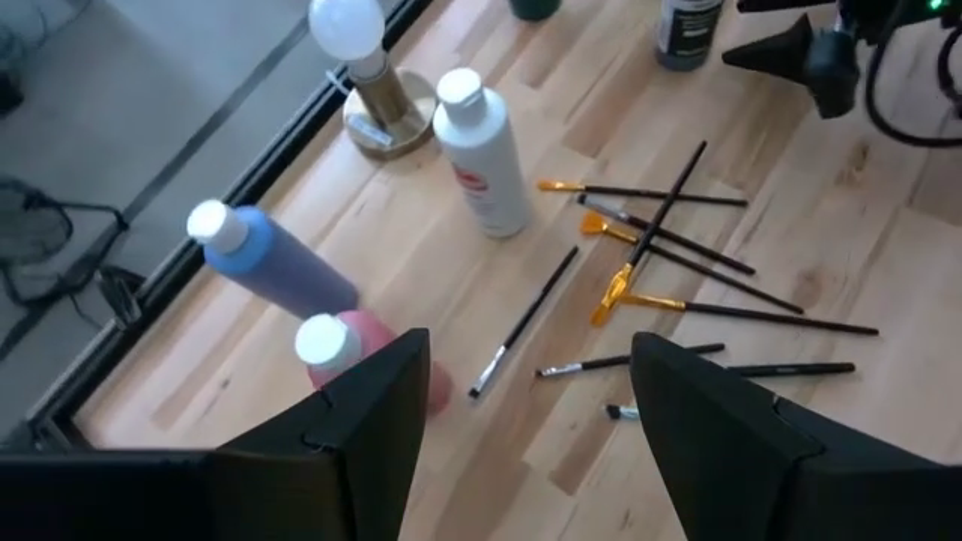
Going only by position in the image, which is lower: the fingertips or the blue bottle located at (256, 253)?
the fingertips
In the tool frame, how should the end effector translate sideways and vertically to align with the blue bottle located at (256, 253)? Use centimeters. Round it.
left by 16 cm, then down by 4 cm
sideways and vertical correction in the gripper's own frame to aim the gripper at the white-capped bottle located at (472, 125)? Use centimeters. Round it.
left by 2 cm, then up by 4 cm
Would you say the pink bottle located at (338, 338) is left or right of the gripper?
left
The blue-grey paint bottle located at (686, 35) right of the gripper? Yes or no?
yes
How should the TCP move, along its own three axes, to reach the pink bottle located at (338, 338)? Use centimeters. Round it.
left by 8 cm, then down by 6 cm, then forward by 12 cm
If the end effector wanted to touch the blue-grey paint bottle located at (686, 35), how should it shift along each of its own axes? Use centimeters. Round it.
right by 16 cm, then up by 11 cm, then forward by 37 cm
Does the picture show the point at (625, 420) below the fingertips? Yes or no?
yes
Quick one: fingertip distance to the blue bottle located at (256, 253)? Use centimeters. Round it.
26 cm
